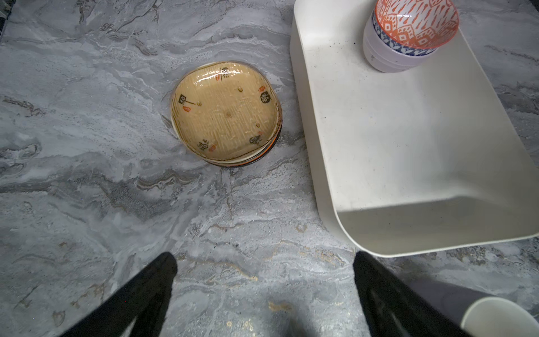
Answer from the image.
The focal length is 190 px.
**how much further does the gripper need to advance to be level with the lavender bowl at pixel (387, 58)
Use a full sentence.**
Depth-wise, along the approach, the lavender bowl at pixel (387, 58) lies in front of the fingers by 264 mm.

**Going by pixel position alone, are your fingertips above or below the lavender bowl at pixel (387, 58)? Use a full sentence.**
The fingertips appear below the lavender bowl at pixel (387, 58) in the picture.

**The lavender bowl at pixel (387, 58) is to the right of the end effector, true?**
Yes.

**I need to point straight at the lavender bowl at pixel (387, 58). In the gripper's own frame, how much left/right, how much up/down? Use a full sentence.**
The alignment correction needed for the lavender bowl at pixel (387, 58) in the gripper's own frame is 196 mm right and 85 mm up.

